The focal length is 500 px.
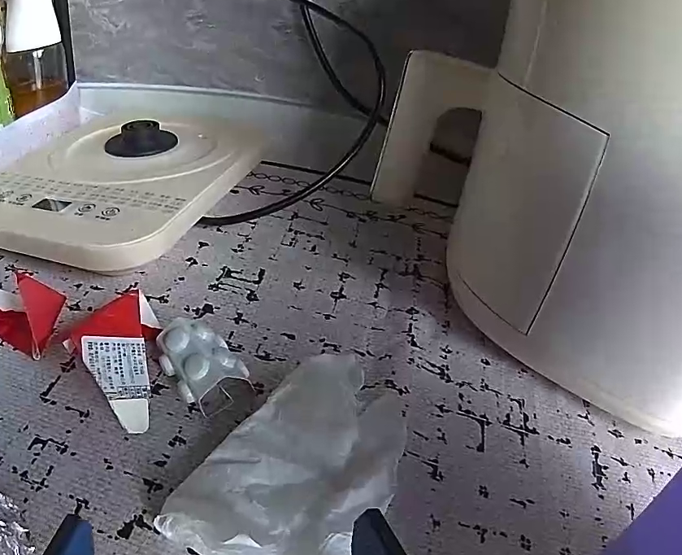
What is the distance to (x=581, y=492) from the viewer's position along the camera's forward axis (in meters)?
0.205

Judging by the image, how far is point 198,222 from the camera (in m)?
0.324

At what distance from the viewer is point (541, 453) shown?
219mm

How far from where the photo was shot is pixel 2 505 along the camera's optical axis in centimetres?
12.5

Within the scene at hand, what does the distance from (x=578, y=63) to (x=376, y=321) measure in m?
0.171

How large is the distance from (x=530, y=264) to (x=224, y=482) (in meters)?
0.171

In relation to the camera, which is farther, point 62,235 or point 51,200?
point 51,200

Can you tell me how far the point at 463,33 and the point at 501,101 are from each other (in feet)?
0.565

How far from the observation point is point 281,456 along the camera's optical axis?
0.585 feet

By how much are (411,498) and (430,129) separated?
22.2 centimetres

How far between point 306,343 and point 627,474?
186mm

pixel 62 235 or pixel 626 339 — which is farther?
pixel 62 235

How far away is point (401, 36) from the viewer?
381mm

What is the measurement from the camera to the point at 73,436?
0.578 ft

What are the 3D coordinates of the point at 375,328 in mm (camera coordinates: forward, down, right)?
(269, 27, 19)

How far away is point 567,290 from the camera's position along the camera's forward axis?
223 millimetres

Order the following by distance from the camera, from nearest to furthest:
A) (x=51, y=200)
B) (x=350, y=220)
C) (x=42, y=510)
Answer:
(x=42, y=510) < (x=51, y=200) < (x=350, y=220)

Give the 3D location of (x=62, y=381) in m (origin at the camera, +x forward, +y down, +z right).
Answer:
(0.199, 0.044, -0.126)

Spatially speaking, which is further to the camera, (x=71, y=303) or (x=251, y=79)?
(x=251, y=79)

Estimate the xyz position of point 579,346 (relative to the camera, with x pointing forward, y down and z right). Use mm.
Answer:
(231, 27, 122)

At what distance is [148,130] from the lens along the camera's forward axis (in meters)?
0.348

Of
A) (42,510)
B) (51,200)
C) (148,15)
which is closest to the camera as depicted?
(42,510)

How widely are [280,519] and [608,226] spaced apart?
0.599 ft
